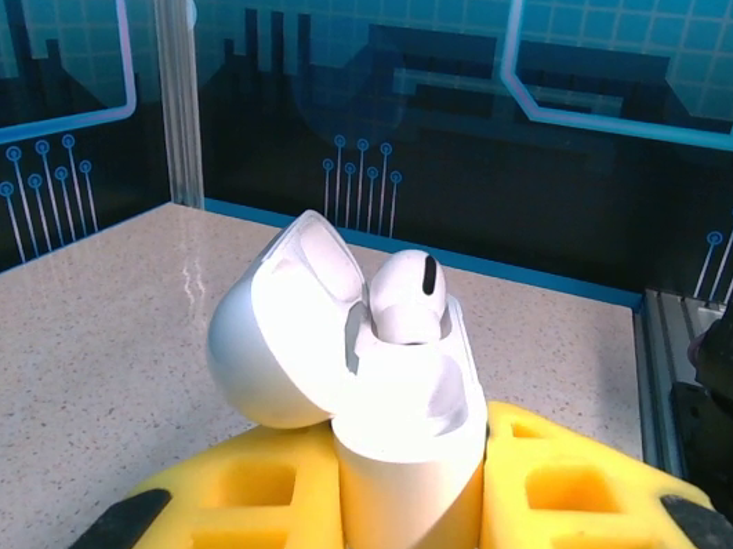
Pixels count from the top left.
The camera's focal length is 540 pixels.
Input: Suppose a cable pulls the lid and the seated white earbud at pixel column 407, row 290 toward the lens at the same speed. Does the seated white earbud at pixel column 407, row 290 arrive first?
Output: No
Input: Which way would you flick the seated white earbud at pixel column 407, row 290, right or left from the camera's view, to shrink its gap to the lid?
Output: Left
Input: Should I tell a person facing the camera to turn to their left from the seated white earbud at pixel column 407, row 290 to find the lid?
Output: No
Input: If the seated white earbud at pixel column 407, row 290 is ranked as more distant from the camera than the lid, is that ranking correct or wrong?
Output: Correct
